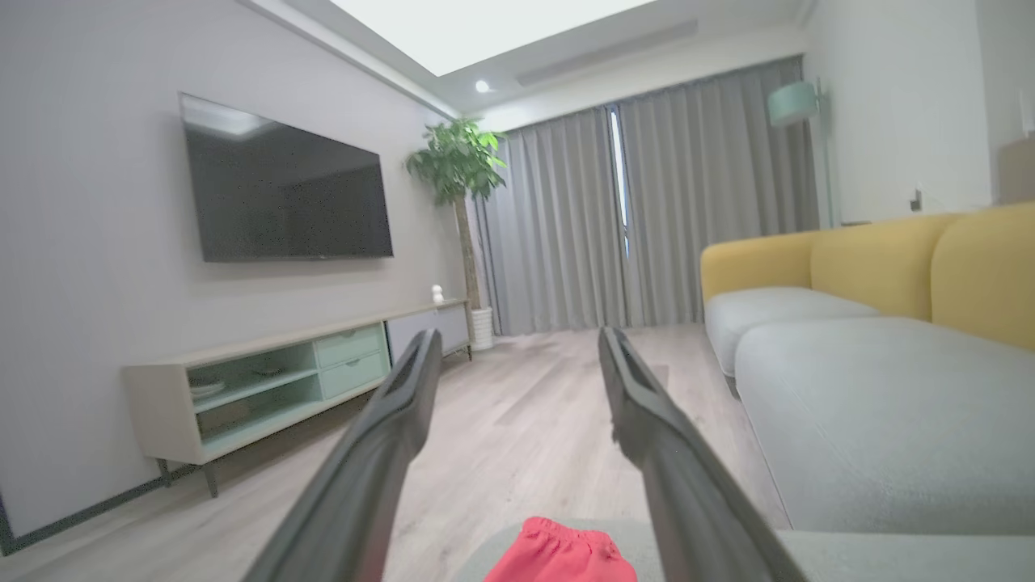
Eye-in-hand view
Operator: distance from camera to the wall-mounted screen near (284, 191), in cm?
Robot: 199.2 centimeters
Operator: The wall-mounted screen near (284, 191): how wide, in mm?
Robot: 716 millimeters
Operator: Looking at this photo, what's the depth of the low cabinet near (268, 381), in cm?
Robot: 167.3 centimeters
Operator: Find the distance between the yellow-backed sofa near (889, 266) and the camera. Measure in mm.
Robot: 1442 millimeters
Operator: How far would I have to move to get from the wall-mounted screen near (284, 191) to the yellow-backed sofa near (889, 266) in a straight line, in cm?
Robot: 268.9 centimeters
